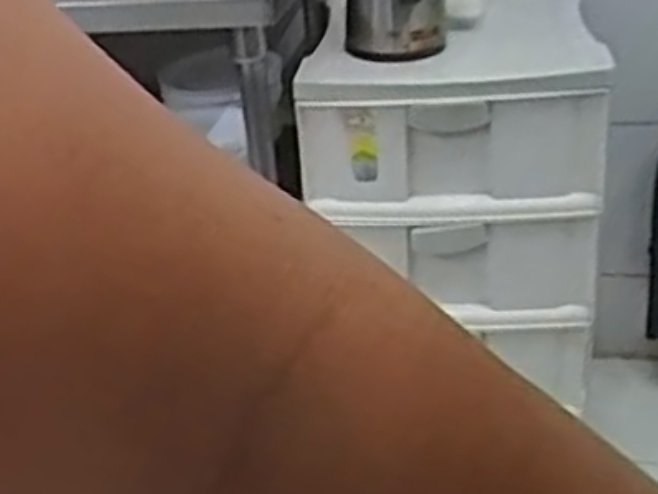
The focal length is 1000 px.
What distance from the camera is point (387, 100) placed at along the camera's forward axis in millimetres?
1346

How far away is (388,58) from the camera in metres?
1.477

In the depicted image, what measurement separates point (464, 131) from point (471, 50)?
21.0cm

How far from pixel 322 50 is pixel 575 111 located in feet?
1.515

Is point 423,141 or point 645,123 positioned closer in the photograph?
point 423,141

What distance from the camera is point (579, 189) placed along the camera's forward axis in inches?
54.49

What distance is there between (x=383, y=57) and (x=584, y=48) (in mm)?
298

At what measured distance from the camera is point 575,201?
1.393 meters

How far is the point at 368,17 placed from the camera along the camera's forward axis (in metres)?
1.468

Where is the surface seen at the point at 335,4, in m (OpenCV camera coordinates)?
(0.010, -0.390, 1.610)

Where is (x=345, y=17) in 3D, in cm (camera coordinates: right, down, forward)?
(2.5, -35.5, 154.8)

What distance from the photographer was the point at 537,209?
1.429 metres

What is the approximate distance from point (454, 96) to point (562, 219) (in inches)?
10.12

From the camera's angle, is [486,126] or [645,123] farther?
[645,123]

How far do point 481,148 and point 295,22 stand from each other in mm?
544

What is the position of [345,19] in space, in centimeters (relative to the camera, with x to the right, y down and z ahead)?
(2.5, -35.1, 154.4)

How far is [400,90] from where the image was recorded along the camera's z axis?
1.345 metres

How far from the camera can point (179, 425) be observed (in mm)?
163

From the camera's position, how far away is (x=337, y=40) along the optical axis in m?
1.574

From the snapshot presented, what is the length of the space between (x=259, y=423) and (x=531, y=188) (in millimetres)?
1269
